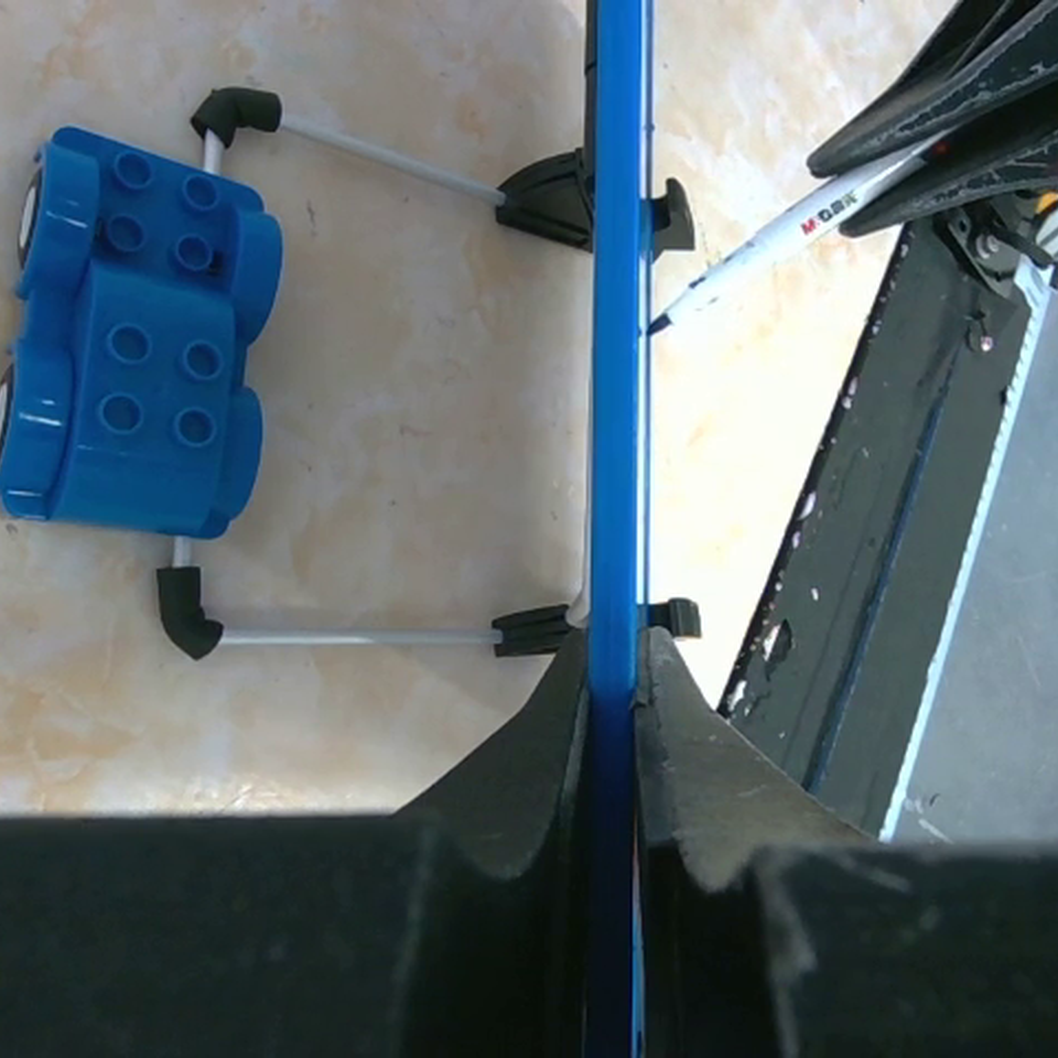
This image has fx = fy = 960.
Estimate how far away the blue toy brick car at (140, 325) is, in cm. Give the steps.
Real size ≈ 9.1 cm
Endpoints: (116, 524), (162, 157)
Apparent size = sqrt((162 - 116)^2 + (524 - 157)^2) = 370 px
Depth = focal length * real size / apparent size = 960 * 9.1 / 370 = 23.6 cm
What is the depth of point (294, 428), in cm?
27.7
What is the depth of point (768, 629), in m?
0.41
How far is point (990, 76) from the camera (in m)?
0.20
